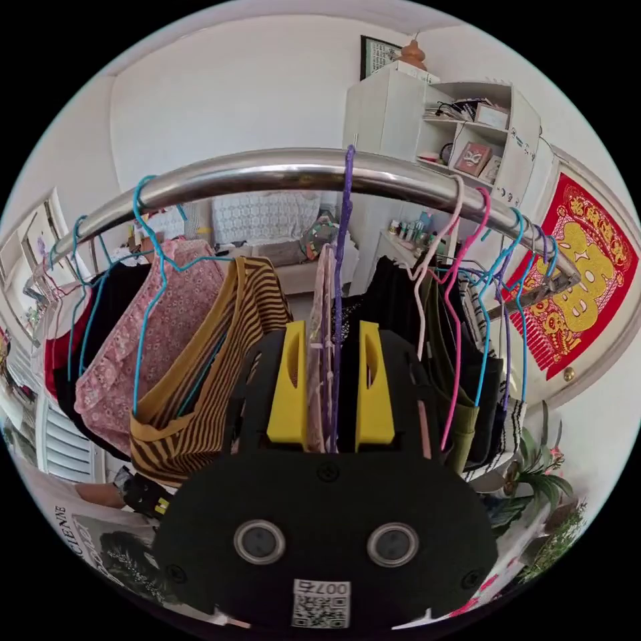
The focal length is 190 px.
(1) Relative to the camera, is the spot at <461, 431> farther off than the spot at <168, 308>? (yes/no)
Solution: no
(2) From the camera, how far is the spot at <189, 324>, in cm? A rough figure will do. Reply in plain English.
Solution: About 36 cm from the camera.
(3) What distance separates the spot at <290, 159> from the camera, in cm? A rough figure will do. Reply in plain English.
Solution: Its depth is about 9 cm.
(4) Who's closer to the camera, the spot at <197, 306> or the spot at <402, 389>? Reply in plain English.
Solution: That would be the spot at <402, 389>.
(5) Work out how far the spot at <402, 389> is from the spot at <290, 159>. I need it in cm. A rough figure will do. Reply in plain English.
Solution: I get 15 cm.
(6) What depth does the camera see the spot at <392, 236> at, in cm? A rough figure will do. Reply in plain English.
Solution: Maybe 123 cm.
